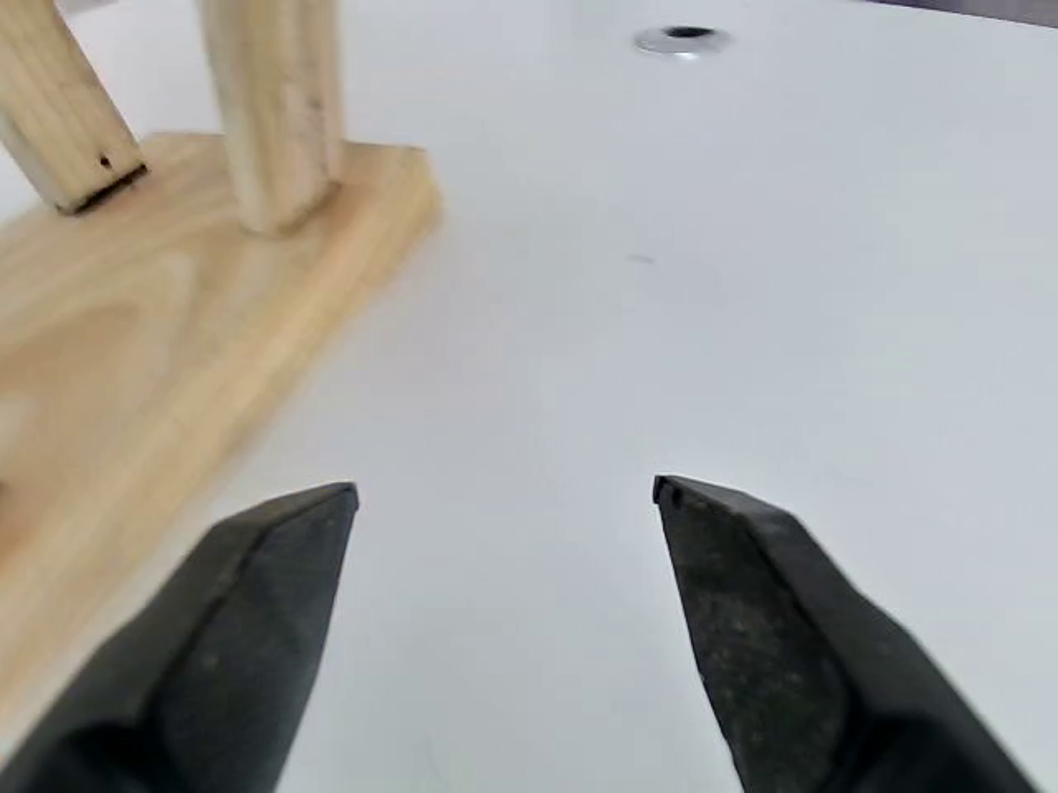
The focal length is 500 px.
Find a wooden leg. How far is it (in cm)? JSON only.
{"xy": [273, 48], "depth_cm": 17.0}
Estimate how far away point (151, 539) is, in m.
0.149
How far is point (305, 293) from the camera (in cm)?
18.4
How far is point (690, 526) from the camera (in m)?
0.086
